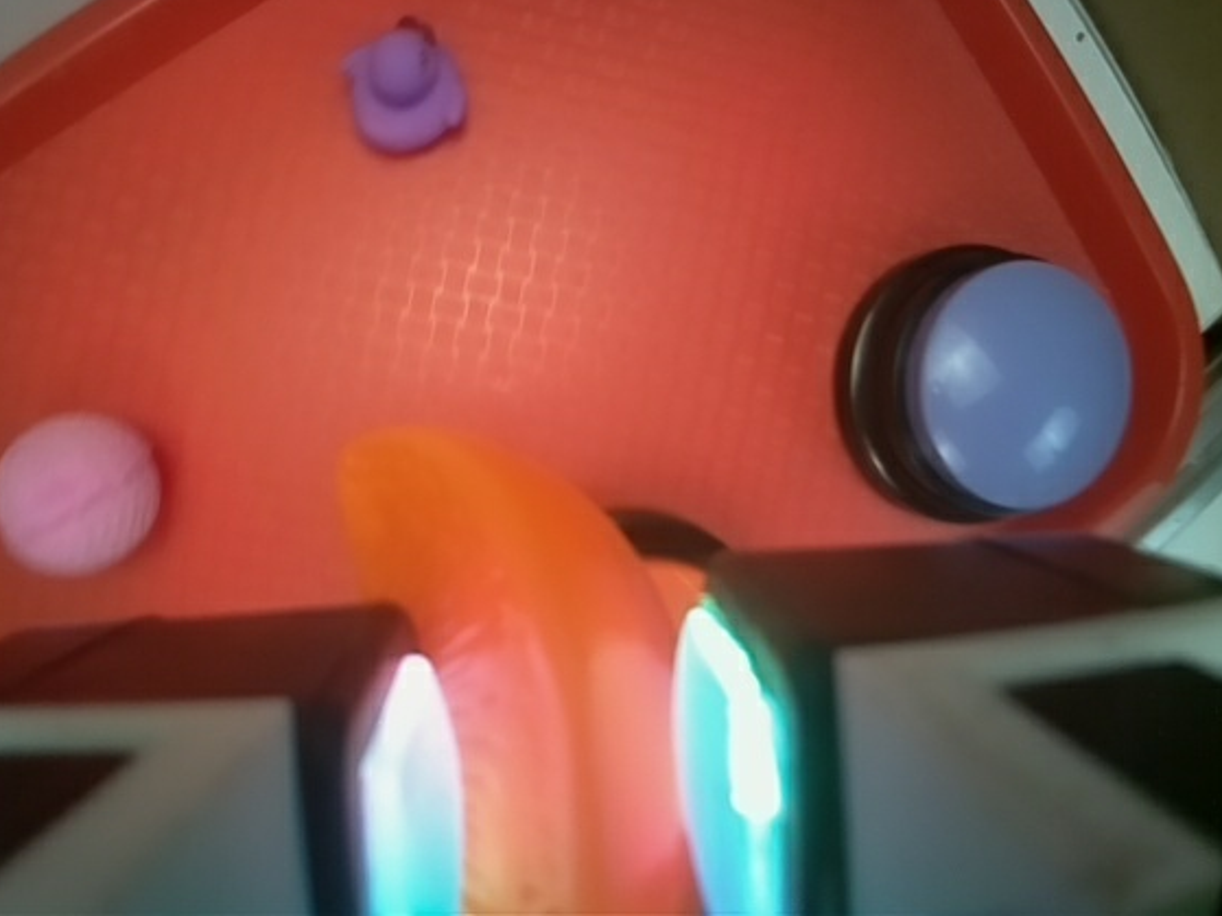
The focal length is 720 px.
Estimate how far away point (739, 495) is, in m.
0.23
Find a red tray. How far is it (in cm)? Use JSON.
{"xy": [761, 86], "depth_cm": 22.8}
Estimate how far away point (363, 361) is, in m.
0.22
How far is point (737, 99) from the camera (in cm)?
22.7
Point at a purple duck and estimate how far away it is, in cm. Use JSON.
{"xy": [407, 84], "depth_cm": 19.9}
